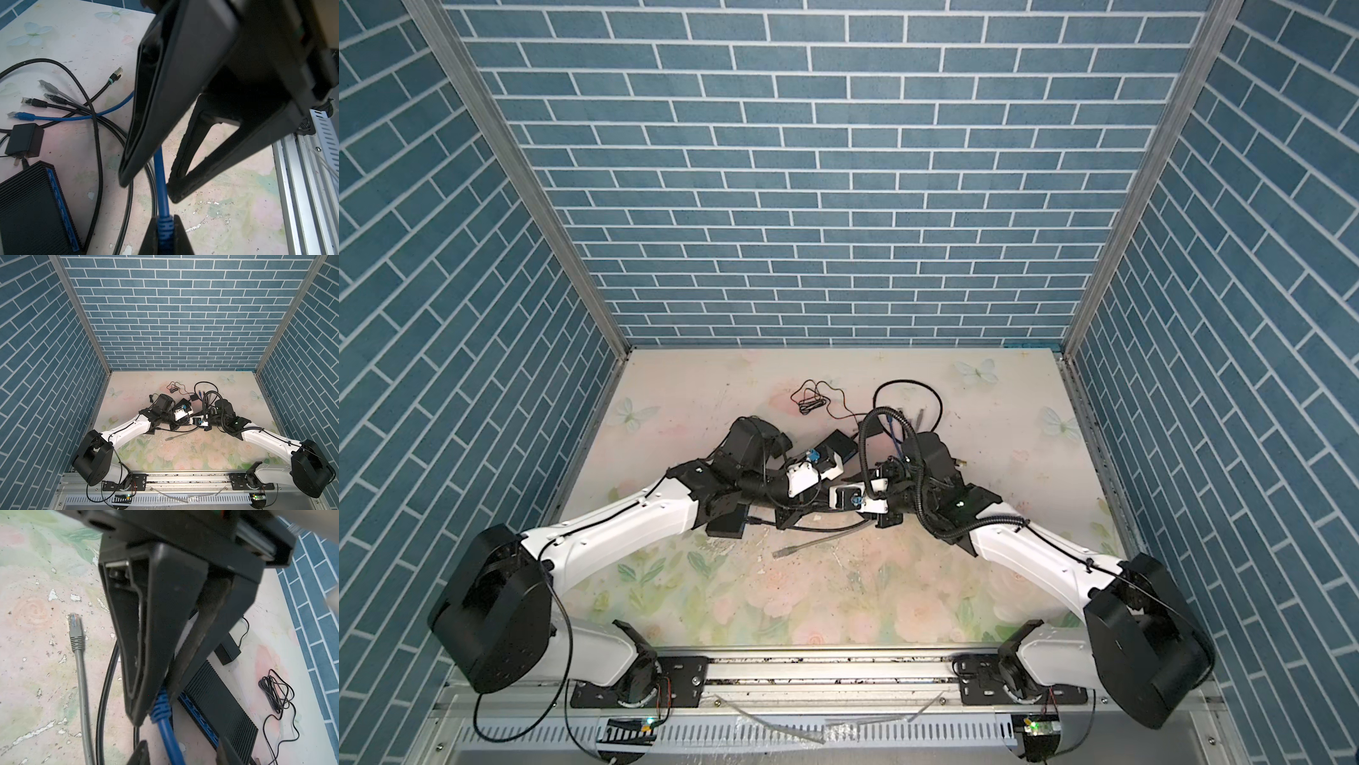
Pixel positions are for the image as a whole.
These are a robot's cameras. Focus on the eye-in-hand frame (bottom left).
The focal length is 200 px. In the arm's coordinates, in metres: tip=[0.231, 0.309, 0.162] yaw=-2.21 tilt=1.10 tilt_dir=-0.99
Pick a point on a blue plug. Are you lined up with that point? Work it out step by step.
Blue plug: at (162, 705)
Spot straight below the gripper: (96, 755)
Error right in the image ≈ -0.012 m, after correcting for the viewing angle (in raw pixels, the point is right of the landing spot)
Error up in the image ≈ 0.017 m
Image right, in the arm's axes = (cos(yaw), sin(yaw)) = (cos(-2.21), sin(-2.21)) = (-0.597, -0.803)
Image up, in the arm's axes = (-sin(yaw), cos(yaw)) = (0.803, -0.597)
Move = error right · image right + error up · image up = -0.012 · (-0.597, -0.803) + 0.017 · (0.803, -0.597) = (0.021, -0.001) m
Goal = tip + move = (0.231, 0.309) + (0.021, -0.001) = (0.252, 0.308) m
Distance to move = √(0.021² + (-0.001)²) = 0.021 m
Lined up (within 0.02 m)? 0.021 ≥ 0.02, so no
